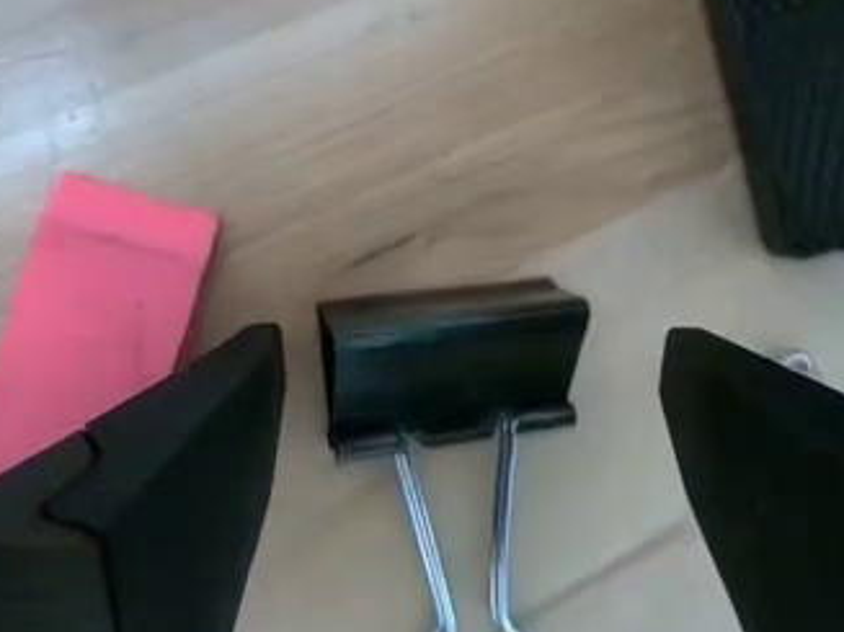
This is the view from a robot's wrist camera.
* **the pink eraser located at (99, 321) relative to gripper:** Left 0.047 metres, up 0.009 metres, back 0.005 metres
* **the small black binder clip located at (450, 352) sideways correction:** Left 0.004 metres
